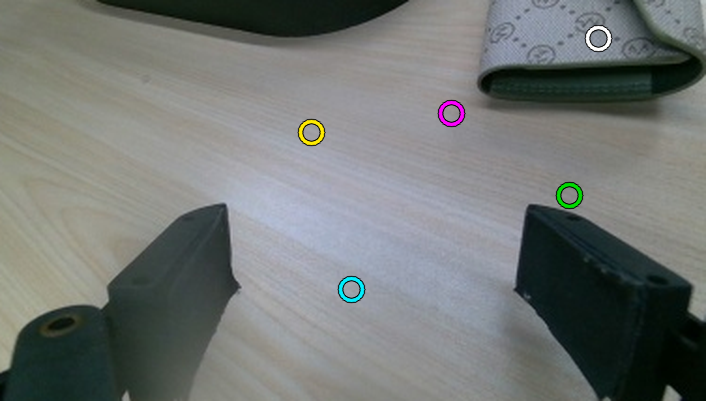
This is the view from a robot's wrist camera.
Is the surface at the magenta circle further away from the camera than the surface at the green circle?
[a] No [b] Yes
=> b
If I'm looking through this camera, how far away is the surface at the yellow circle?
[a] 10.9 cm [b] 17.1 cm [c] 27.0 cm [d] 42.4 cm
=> b
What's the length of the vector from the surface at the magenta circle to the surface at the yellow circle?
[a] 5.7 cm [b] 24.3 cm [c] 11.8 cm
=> a
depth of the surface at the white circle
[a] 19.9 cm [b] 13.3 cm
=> b
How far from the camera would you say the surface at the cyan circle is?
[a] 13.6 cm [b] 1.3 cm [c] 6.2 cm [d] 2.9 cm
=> a
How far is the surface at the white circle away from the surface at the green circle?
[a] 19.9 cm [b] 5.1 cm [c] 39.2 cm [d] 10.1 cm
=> b
